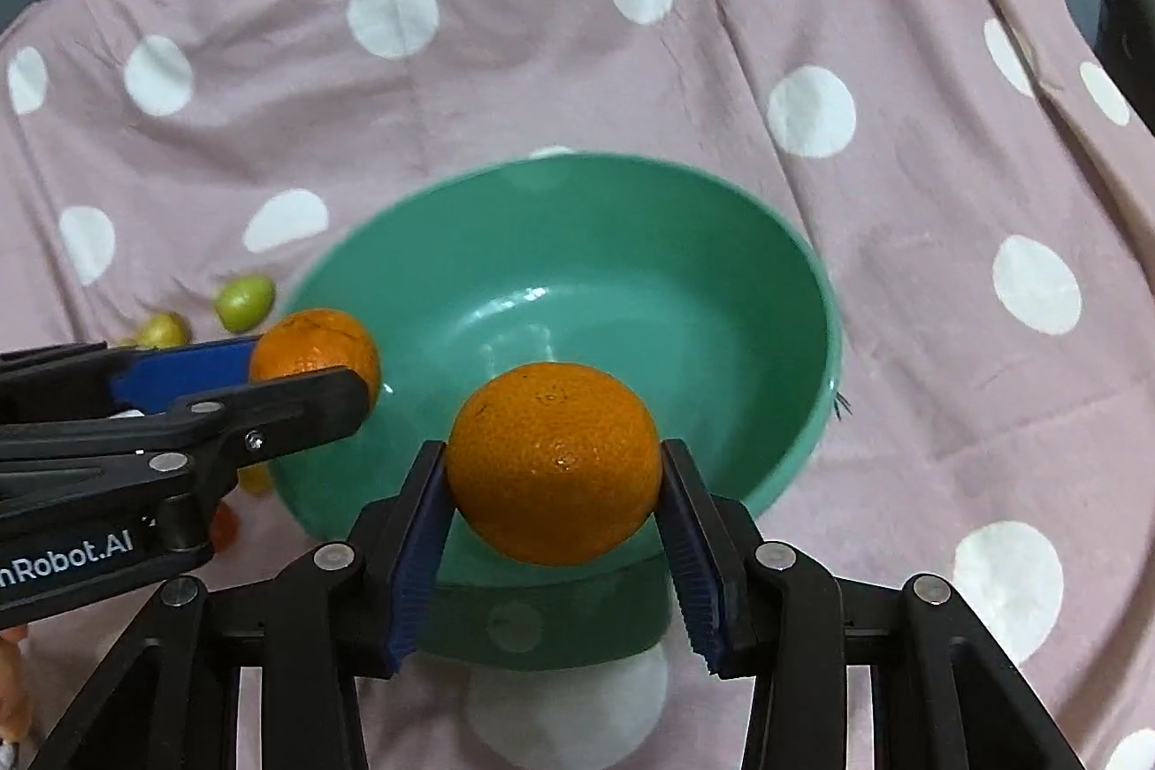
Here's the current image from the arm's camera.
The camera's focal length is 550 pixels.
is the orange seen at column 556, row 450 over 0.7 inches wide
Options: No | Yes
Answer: Yes
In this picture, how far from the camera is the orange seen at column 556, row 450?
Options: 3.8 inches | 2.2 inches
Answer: 3.8 inches
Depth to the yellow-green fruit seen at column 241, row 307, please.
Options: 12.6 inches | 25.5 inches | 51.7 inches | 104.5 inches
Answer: 12.6 inches
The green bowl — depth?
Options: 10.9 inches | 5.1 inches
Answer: 10.9 inches
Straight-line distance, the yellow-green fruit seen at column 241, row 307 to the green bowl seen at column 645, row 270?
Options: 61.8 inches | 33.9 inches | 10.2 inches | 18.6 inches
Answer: 10.2 inches
